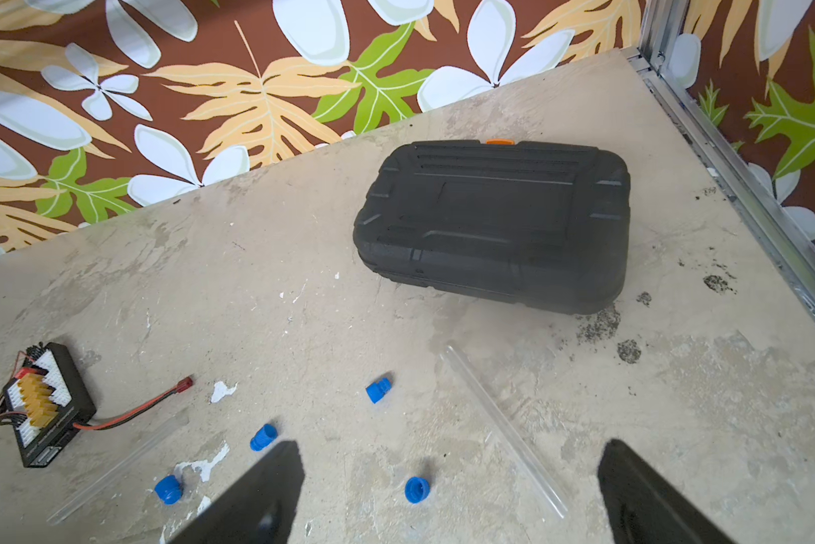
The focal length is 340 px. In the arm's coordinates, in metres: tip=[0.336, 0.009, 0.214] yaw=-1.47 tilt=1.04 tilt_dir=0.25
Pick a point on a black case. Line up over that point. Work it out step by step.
Black case: pixel (494, 228)
Spot straight below the gripper: (513, 484)
Error right in the image ≈ 0.006 m, ignoring height (the point only appears left of the landing spot because of the viewpoint)
Error up in the image ≈ 0.172 m
Image right, in the arm's axes = (cos(yaw), sin(yaw)) = (cos(-1.47), sin(-1.47)) = (0.101, -0.995)
Image up, in the arm's axes = (-sin(yaw), cos(yaw)) = (0.995, 0.101)
Move = error right × image right + error up × image up = 0.006 × (0.101, -0.995) + 0.172 × (0.995, 0.101) = (0.172, 0.011) m
Target = tip + move = (0.336, 0.009) + (0.172, 0.011) = (0.508, 0.020) m
Distance to move = √(0.172² + 0.011²) = 0.172 m
Lined up to begin with (within 0.02 m)? 0.172 ≥ 0.02, so no
